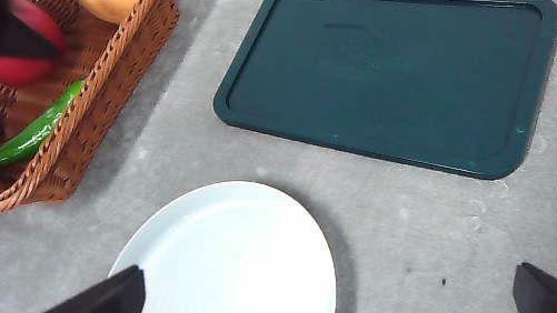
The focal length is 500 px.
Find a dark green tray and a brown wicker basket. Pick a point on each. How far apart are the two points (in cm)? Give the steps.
Dark green tray: pixel (423, 78), depth ≈ 39.8 cm
Brown wicker basket: pixel (111, 56), depth ≈ 43.1 cm
Gap across the image ≈ 26.2 cm
Depth gap = 43.1 - 39.8 = 3.3 cm
Total distance = √(gap across the image² + depth gap²) = √(26.2² + 3.3²) = 26.4 cm
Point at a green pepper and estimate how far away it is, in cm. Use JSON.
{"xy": [20, 148], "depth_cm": 44.9}
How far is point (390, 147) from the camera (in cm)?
37.8
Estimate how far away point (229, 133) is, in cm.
43.6
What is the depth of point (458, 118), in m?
0.37
